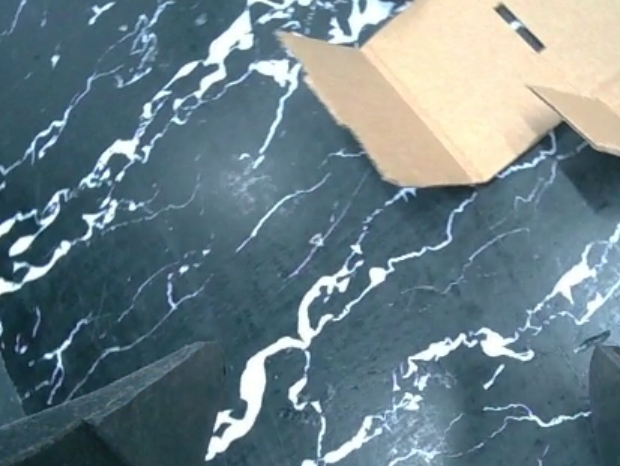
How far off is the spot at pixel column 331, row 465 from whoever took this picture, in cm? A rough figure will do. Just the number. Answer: 26
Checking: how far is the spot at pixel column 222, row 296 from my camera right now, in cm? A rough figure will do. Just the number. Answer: 30
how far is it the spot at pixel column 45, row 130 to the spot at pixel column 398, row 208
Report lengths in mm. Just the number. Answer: 199
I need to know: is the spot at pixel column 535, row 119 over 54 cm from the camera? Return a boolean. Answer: false
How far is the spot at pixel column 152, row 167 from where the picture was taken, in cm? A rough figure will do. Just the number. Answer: 33
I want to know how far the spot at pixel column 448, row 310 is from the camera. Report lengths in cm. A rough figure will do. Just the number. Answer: 25
